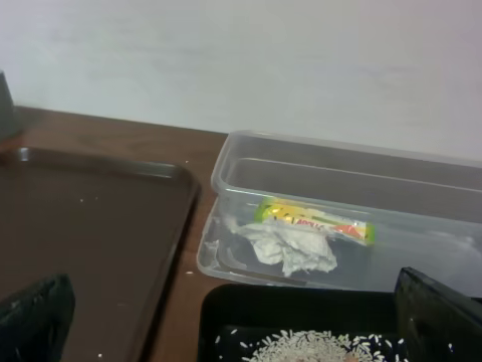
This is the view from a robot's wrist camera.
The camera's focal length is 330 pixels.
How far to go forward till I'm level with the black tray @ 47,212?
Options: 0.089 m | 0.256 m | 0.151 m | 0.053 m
0.256 m
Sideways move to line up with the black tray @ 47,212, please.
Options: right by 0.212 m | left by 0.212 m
left by 0.212 m
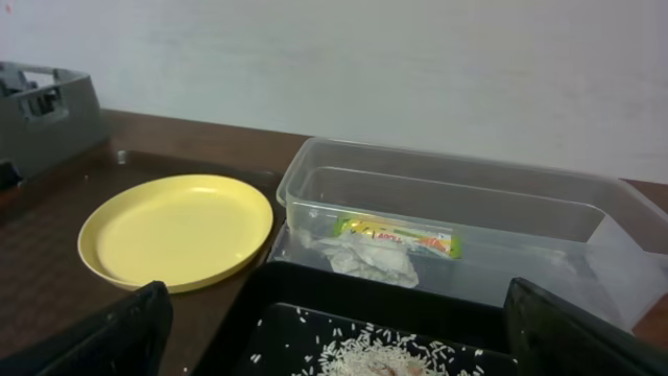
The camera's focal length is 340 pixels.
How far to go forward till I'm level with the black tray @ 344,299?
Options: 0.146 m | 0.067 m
0.146 m
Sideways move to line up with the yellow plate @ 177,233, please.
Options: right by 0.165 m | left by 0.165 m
left by 0.165 m
